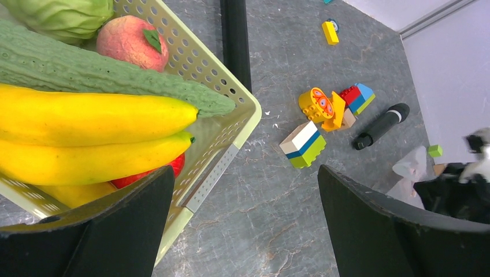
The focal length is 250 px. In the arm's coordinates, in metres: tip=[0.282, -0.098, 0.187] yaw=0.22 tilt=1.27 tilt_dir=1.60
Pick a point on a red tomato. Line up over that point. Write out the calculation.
Red tomato: at (179, 165)
Spot straight below the gripper: (188, 190)
Gap right in the image ≈ -0.007 m
Gap up in the image ≈ 0.023 m
Image right, in the arm's axes = (cos(yaw), sin(yaw)) = (cos(0.22), sin(0.22)) = (0.976, 0.218)
Image up, in the arm's axes = (-sin(yaw), cos(yaw)) = (-0.218, 0.976)
Move = gap right · image right + gap up · image up = -0.007 · (0.976, 0.218) + 0.023 · (-0.218, 0.976) = (-0.012, 0.021) m
Goal = tip + move = (0.282, -0.098) + (-0.012, 0.021) = (0.270, -0.077) m
Length of the move = √((-0.012)² + 0.021²) = 0.024 m
Already lined up (within 0.02 m)? 0.024 ≥ 0.02, so no
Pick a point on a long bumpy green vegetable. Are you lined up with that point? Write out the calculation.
Long bumpy green vegetable: at (46, 66)
Spot straight below the gripper: (188, 190)
Gap right in the image ≈ -0.119 m
Gap up in the image ≈ 0.077 m
Image right, in the arm's axes = (cos(yaw), sin(yaw)) = (cos(0.22), sin(0.22)) = (0.976, 0.218)
Image up, in the arm's axes = (-sin(yaw), cos(yaw)) = (-0.218, 0.976)
Move = gap right · image right + gap up · image up = -0.119 · (0.976, 0.218) + 0.077 · (-0.218, 0.976) = (-0.133, 0.049) m
Goal = tip + move = (0.282, -0.098) + (-0.133, 0.049) = (0.149, -0.049) m
Length of the move = √((-0.133)² + 0.049²) = 0.142 m
Lined up (within 0.02 m)? 0.142 ≥ 0.02, so no
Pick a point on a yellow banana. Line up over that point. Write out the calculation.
Yellow banana: at (46, 118)
Spot straight below the gripper: (188, 190)
Gap right in the image ≈ -0.108 m
Gap up in the image ≈ 0.030 m
Image right, in the arm's axes = (cos(yaw), sin(yaw)) = (cos(0.22), sin(0.22)) = (0.976, 0.218)
Image up, in the arm's axes = (-sin(yaw), cos(yaw)) = (-0.218, 0.976)
Move = gap right · image right + gap up · image up = -0.108 · (0.976, 0.218) + 0.030 · (-0.218, 0.976) = (-0.112, 0.006) m
Goal = tip + move = (0.282, -0.098) + (-0.112, 0.006) = (0.170, -0.092) m
Length of the move = √((-0.112)² + 0.006²) = 0.112 m
Already lined up (within 0.02 m)? 0.112 ≥ 0.02, so no
